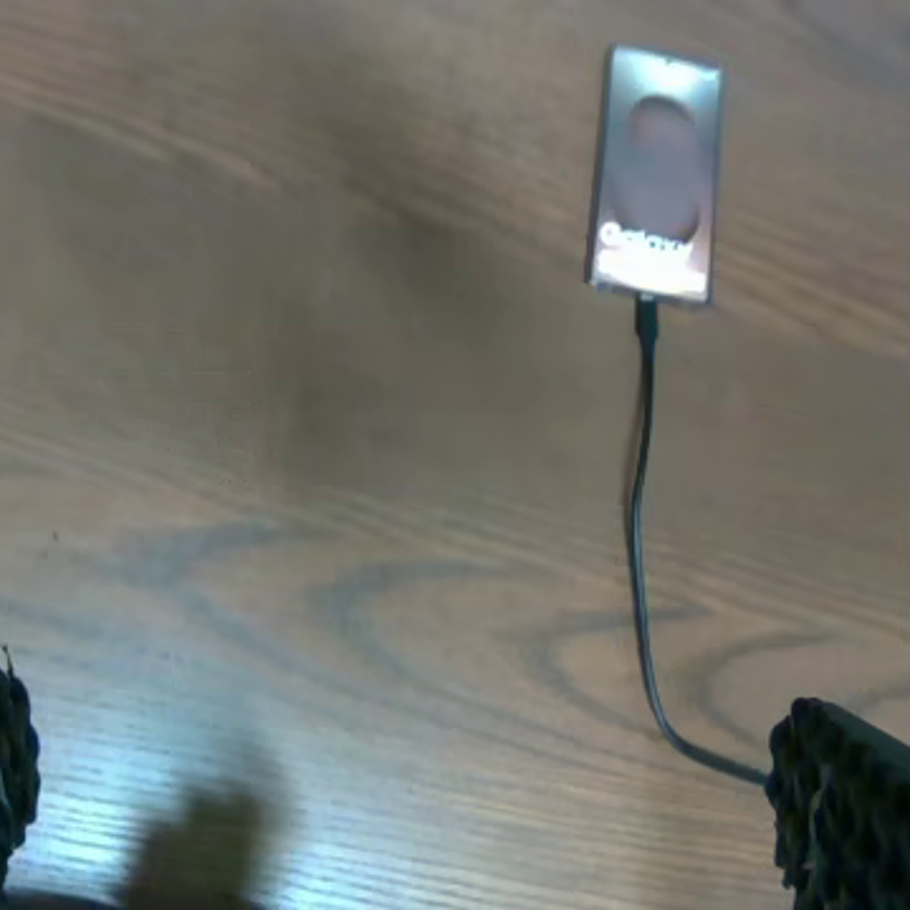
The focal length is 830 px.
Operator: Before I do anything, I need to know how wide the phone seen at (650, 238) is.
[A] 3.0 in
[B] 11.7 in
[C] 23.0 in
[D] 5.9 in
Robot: A
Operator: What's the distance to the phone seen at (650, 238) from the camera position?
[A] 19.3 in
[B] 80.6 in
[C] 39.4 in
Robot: A
